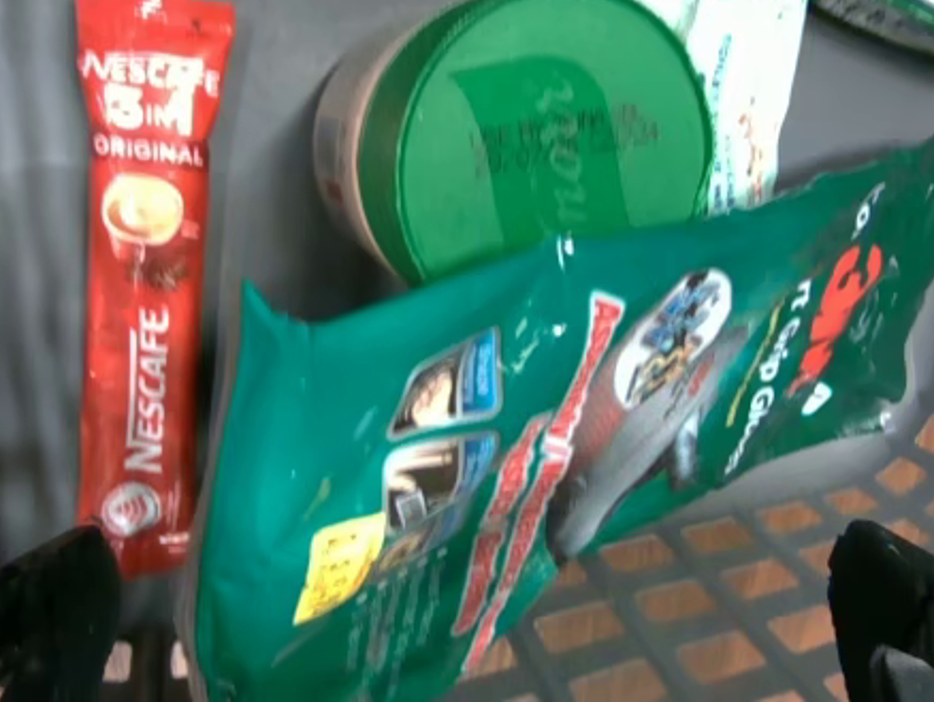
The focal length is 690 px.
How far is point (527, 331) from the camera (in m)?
0.107
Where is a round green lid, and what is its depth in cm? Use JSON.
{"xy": [540, 126], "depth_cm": 12.4}
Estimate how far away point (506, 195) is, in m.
0.125
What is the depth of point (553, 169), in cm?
12.7
